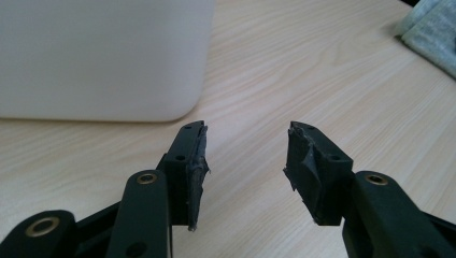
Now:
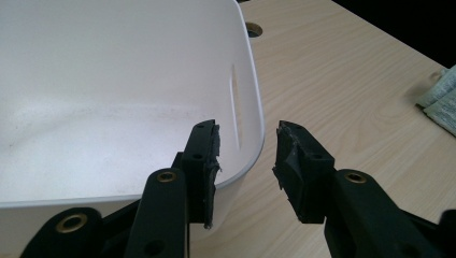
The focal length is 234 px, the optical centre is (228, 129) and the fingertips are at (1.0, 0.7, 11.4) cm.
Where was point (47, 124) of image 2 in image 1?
out of view
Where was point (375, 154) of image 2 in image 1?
[354, 67]
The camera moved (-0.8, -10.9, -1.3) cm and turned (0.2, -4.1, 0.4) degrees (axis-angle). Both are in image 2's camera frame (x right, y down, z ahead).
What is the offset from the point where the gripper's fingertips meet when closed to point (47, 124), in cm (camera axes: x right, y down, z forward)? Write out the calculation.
In image 1: out of view, so can't triangulate
Estimated depth ~ 26.1 cm
Right of the camera = (x - centre x) * depth / focal length = (47 - 228) * 26.1 / 234 = -20.2 cm
Down from the camera = (y - centre y) * depth / focal length = (124 - 129) * 26.1 / 234 = -0.6 cm
Offset = (right, down, depth) - fingertips = (-20.2, -0.6, 26.1) - (1.0, 0.7, 11.4) = (-21.2, -1.3, 14.7) cm
Between the fingers? no
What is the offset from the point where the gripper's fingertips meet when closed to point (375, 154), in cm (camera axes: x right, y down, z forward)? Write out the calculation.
In image 1: (354, 67)
Lens distortion: small
With the camera's turn undone = (354, 67) rotated by (-0.2, 4.1, -0.4) degrees = (376, 64)
Disparity in y = 64 - 154 = -90 px
Pixels from centre = 64 - 129 = -65 px
Depth = (focal length * move down - pixels from centre * move ahead) / disparity = (234 * (-10.9) - (-65) * (-1.3)) / (-90) = (-2550.6 - 84.5) / (-90) = -2635.1 / (-90) = 29.3 cm
Right of the camera ~ 18.7 cm
Down from the camera ~ 3.2 cm
Offset = (right, down, depth) - fingertips = (18.7, 3.2, 29.3) - (1.0, 0.7, 11.4) = (17.7, 2.5, 17.9) cm
Between the fingers? no
